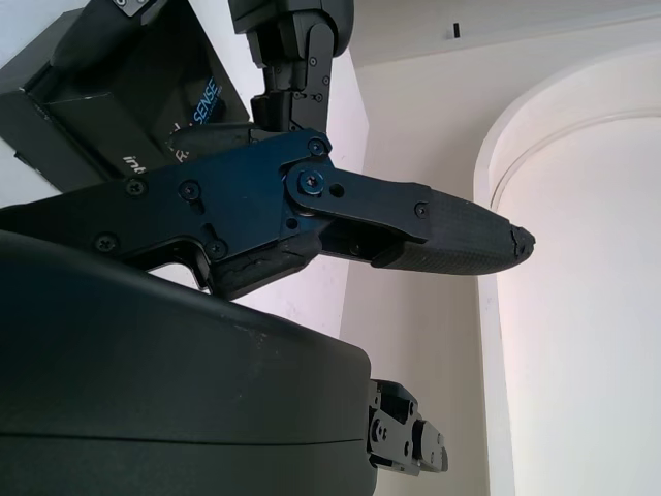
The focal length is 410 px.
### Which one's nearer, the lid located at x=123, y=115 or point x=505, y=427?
lid located at x=123, y=115

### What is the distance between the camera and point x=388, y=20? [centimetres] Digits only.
112.0

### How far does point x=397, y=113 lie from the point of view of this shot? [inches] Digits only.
36.0

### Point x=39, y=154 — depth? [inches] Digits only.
8.3

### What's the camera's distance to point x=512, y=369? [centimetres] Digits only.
58.0

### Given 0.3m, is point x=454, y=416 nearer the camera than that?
Nope.

